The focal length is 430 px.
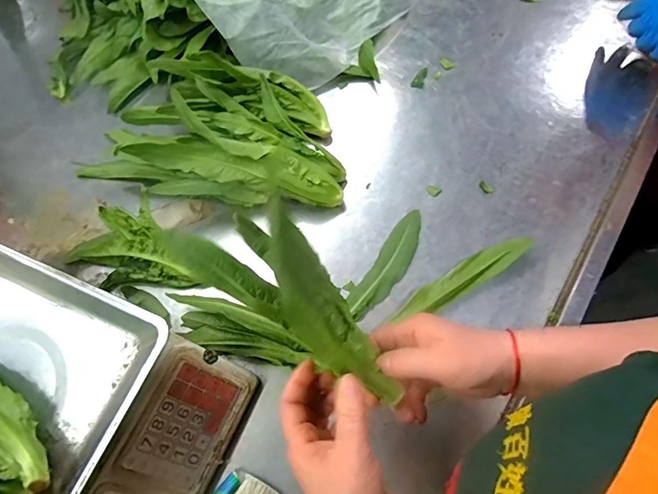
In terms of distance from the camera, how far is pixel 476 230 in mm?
530

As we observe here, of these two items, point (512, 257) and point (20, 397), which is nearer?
point (20, 397)

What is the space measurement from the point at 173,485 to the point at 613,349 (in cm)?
39.4

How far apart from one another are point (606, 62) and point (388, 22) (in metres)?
0.322

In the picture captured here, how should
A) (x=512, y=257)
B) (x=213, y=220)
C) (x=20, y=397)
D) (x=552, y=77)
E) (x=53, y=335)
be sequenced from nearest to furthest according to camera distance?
(x=20, y=397) < (x=53, y=335) < (x=512, y=257) < (x=213, y=220) < (x=552, y=77)

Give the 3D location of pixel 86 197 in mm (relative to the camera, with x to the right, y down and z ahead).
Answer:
(-324, -67, 578)

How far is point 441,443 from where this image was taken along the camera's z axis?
44.5cm

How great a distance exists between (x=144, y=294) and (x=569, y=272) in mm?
502

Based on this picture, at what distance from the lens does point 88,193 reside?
1.900 feet

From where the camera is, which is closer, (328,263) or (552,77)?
(328,263)

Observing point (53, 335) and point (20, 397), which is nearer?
point (20, 397)

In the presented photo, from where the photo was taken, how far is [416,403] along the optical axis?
1.186 ft

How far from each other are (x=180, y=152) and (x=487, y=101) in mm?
423

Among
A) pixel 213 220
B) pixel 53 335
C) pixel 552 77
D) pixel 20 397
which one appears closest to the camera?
pixel 20 397

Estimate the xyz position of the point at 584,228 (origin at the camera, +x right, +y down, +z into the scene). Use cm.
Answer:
(31.1, -2.3, 52.5)

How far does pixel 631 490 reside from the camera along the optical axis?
0.610 ft

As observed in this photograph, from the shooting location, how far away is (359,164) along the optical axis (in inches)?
23.25

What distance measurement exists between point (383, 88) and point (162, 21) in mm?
313

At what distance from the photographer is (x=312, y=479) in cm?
30.1

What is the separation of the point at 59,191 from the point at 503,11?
2.330 feet

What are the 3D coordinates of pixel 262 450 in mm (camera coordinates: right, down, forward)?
(-69, 211, 447)

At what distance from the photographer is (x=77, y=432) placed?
368 millimetres

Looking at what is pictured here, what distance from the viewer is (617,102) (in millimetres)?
600
